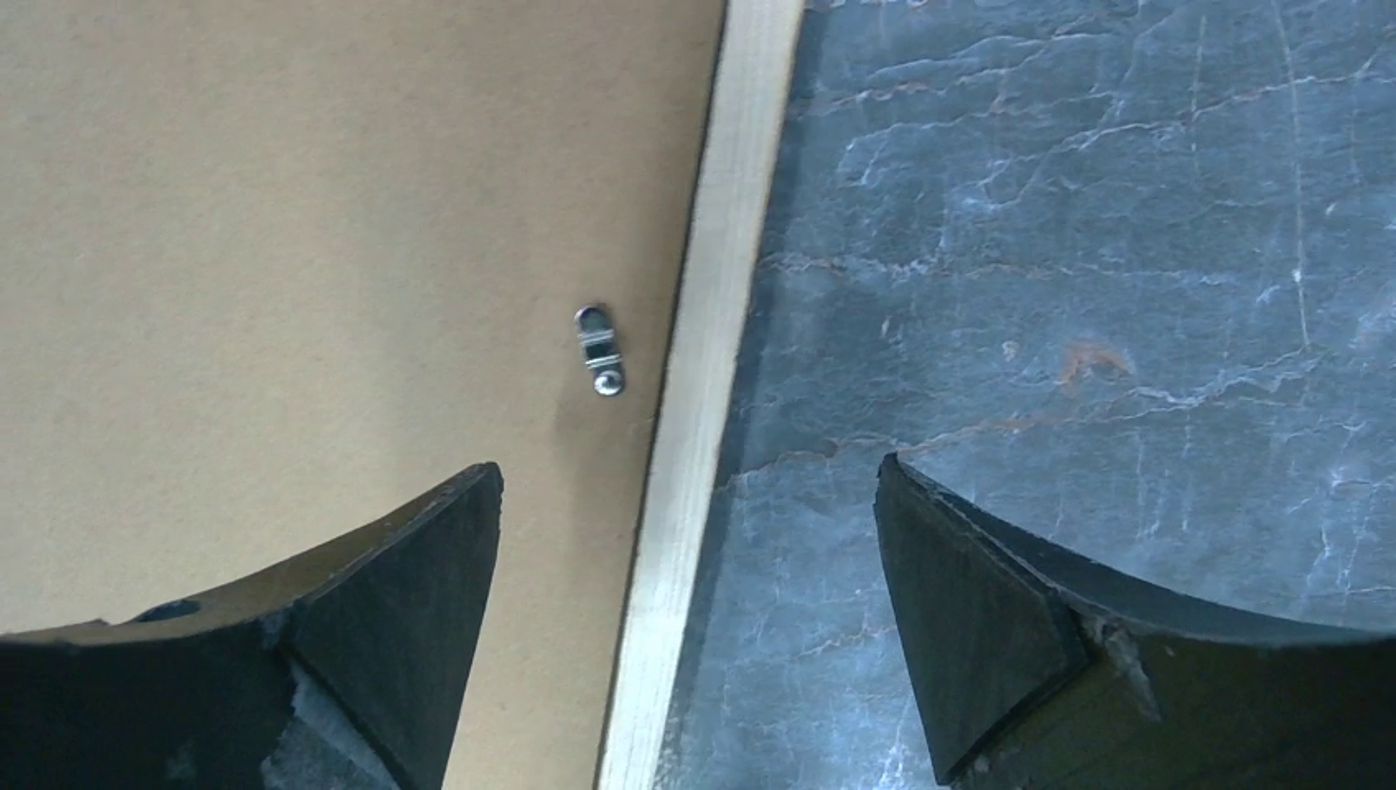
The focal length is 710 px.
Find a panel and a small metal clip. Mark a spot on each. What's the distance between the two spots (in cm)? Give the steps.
Panel: at (298, 247), depth ≈ 17.3 cm
Small metal clip: at (601, 349), depth ≈ 18.1 cm
Offset in the image plane ≈ 7.7 cm
Depth offset = 18.1 - 17.3 = 0.8 cm
Total distance = sqrt(offset in the image plane^2 + depth offset^2) = sqrt(7.7^2 + 0.8^2) = 7.7 cm
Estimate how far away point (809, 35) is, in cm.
16.2
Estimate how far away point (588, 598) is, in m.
0.202
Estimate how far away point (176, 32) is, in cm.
16.1
